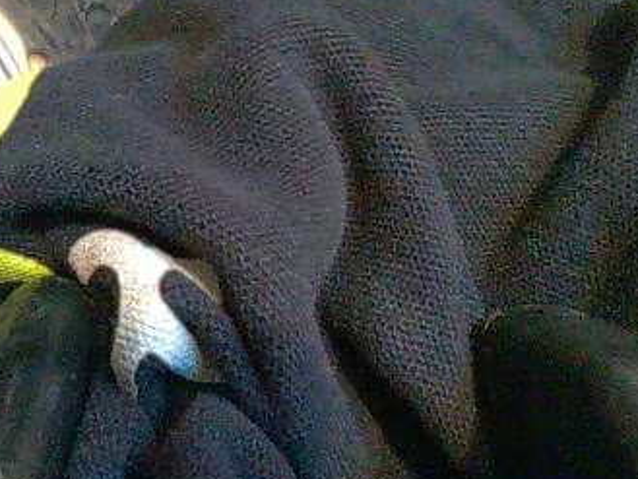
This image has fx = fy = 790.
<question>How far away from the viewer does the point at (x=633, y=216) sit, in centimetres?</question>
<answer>9.7 cm</answer>
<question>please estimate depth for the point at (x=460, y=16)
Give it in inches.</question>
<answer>5.3 in</answer>
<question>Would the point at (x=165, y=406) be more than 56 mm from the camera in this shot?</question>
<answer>yes</answer>
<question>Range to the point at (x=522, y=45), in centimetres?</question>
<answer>13.1 cm</answer>
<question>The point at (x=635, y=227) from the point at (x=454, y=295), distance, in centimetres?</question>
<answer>2.2 cm</answer>
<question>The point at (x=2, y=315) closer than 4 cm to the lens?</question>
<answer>no</answer>
